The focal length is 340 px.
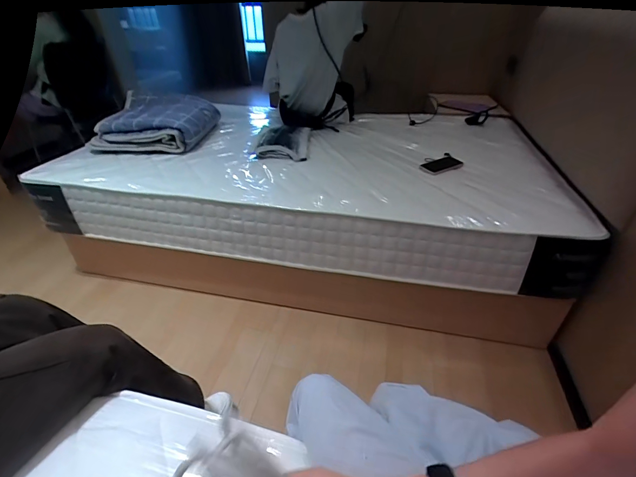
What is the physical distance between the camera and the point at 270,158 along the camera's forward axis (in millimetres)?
1312

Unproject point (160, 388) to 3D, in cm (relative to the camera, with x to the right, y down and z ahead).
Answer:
(-30.5, 29.1, 65.3)

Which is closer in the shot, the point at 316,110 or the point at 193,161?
the point at 193,161

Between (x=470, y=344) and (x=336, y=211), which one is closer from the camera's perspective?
(x=336, y=211)

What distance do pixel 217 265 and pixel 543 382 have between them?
114.6 cm

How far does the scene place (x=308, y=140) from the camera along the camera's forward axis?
1.448 meters

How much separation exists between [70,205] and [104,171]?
176 mm

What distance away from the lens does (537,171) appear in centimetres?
116.1

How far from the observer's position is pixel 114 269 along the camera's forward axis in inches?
56.11

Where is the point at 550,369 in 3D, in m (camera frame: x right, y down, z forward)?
(0.728, 0.411, 1.056)

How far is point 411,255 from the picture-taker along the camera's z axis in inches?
40.47

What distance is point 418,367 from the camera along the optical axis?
1.169 m

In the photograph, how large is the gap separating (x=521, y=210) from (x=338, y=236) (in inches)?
21.05

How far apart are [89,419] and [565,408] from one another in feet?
3.892

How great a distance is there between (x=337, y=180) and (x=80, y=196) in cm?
94.1

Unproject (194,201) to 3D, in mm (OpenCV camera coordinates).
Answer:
(-411, -121, 1121)

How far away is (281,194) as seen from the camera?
1100 millimetres

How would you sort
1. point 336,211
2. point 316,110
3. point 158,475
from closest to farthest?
1. point 158,475
2. point 336,211
3. point 316,110

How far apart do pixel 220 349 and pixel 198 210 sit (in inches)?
21.20

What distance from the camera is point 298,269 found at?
46.47 inches

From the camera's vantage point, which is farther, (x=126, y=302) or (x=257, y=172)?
(x=126, y=302)

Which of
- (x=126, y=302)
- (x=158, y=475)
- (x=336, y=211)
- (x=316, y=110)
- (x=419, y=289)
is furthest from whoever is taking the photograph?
(x=316, y=110)

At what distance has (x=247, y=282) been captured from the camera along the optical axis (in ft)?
4.230
